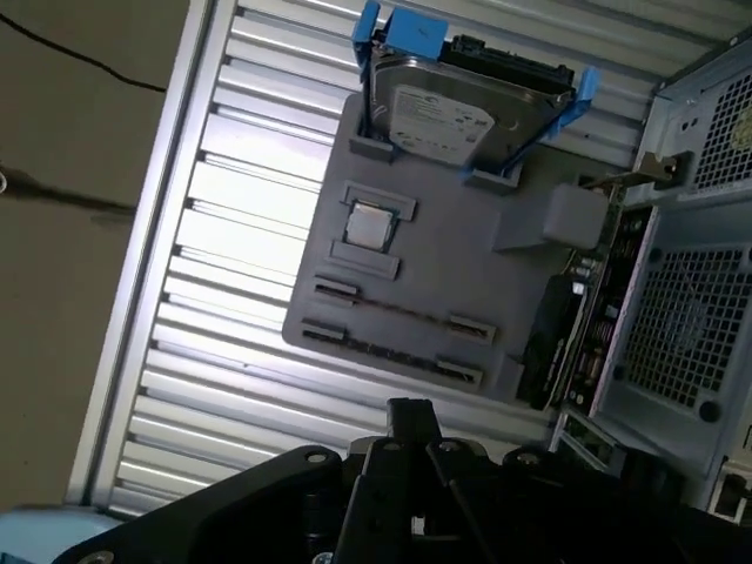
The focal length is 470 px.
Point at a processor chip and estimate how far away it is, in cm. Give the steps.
Position in the image: (369, 228)
Edge pixels: (348, 220), (391, 232)
Apparent size = √((391 - 348)² + (232 - 220)²) = 45 px
Real size ≈ 3.4 cm
Distance = focal length × real size / apparent size = 470 × 3.4 / 45 = 35.5 cm
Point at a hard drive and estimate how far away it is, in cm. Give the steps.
Position in the image: (468, 108)
Edge pixels: (369, 72), (549, 129)
Apparent size = √((549 - 369)² + (129 - 72)²) = 189 px
Real size ≈ 10.2 cm
Distance = focal length × real size / apparent size = 470 × 10.2 / 189 = 25.4 cm
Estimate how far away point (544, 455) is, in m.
0.112
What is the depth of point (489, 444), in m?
0.382
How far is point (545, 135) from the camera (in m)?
0.259
